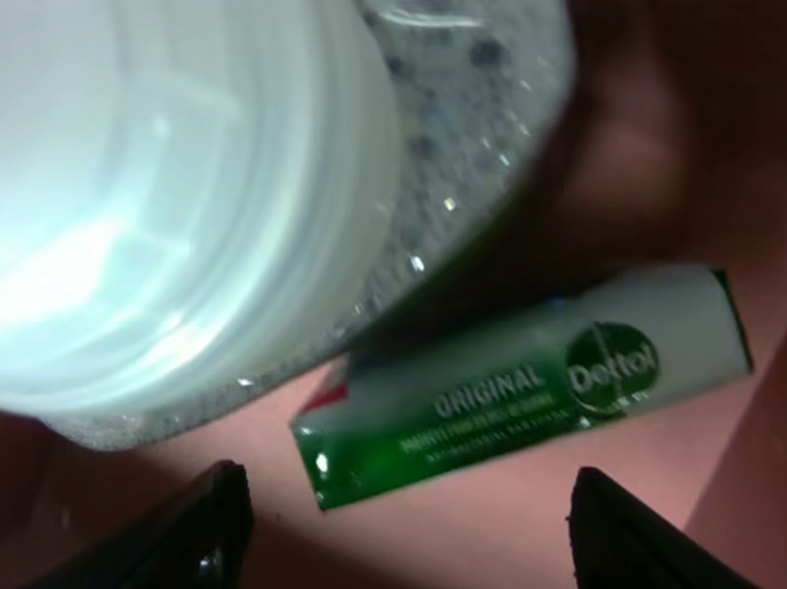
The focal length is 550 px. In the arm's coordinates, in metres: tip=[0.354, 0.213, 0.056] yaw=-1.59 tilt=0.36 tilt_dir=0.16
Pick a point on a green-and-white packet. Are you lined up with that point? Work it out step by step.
Green-and-white packet: at (576, 362)
Spot straight below the gripper: (399, 487)
Gap right in the image: about 0.032 m
Gap up in the image: about 0.024 m
Image right, in the arm's axes = (cos(yaw), sin(yaw)) = (cos(-1.59), sin(-1.59)) = (-0.019, -1.000)
Image up, in the arm's axes = (-sin(yaw), cos(yaw)) = (1.000, -0.019)
Move = gap right * image right + gap up * image up = 0.032 * (-0.019, -1.000) + 0.024 * (1.000, -0.019) = (0.023, -0.032) m
New position = tip + move = (0.354, 0.213) + (0.023, -0.032) = (0.377, 0.181) m
Length of the move = sqrt(0.023^2 + (-0.032)^2) = 0.039 m
Lined up (within 0.02 m)? 0.039 >= 0.02, so no
